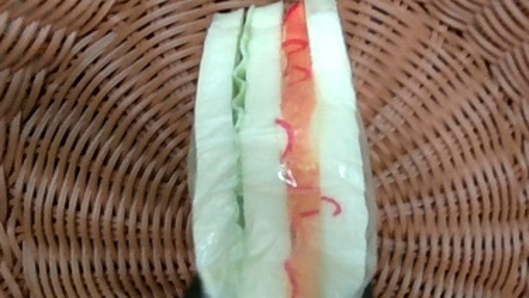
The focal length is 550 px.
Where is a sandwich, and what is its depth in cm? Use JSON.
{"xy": [282, 186], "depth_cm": 14.0}
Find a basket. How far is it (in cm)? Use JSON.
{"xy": [42, 131], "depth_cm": 22.2}
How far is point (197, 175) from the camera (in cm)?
14.5
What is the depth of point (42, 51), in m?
0.210
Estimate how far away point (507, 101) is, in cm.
22.7
